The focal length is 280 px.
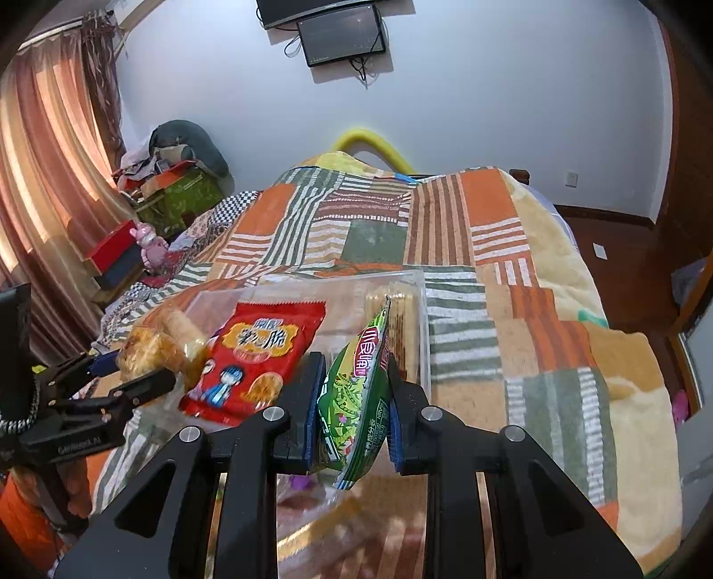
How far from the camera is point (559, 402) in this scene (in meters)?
0.160

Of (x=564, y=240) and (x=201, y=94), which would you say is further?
(x=201, y=94)

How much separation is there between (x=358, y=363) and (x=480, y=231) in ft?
1.485

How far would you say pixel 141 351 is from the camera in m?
0.158

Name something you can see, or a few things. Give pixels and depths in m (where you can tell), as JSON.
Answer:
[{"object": "clear plastic bin", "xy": [421, 311]}, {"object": "green snack packet", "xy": [356, 392], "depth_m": 0.086}]

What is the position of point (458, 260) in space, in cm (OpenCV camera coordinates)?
(18.3, -5.9, 43.1)

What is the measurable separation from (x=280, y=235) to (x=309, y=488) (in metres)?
0.519

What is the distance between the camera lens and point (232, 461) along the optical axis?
0.186 ft

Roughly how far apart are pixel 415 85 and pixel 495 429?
144.5cm

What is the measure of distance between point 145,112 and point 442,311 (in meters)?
2.298

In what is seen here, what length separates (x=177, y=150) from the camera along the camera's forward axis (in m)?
1.279

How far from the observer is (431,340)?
0.839ft

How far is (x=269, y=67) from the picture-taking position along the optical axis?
1.060 m

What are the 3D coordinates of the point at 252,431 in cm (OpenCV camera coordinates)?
(-2.7, 3.9, 6.8)

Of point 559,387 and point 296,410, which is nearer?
point 296,410

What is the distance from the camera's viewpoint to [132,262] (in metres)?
0.886

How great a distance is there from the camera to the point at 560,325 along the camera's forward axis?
213 mm

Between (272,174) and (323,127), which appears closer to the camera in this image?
(323,127)
